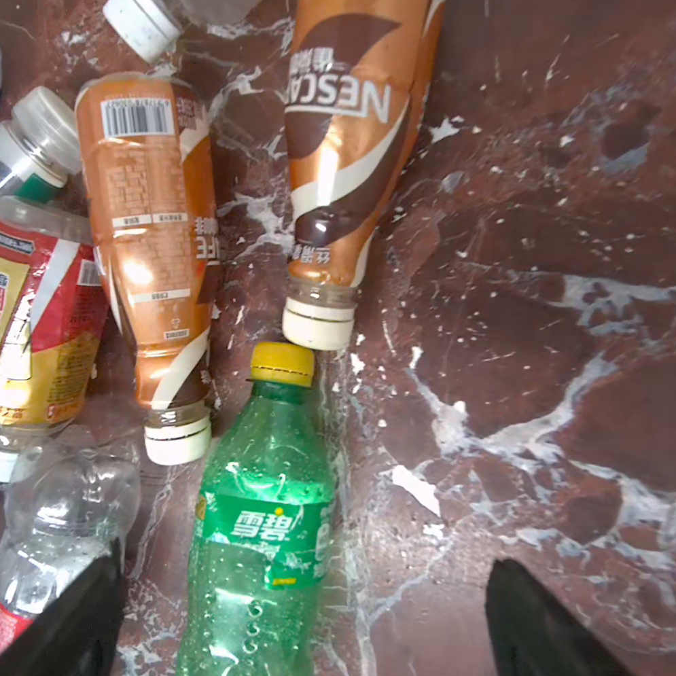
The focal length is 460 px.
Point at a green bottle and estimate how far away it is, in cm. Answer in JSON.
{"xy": [258, 558], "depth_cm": 18.2}
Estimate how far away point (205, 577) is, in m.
0.19
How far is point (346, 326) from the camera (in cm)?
20.1
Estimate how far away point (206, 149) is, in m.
0.21
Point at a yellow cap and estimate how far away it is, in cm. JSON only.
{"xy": [281, 363], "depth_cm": 20.8}
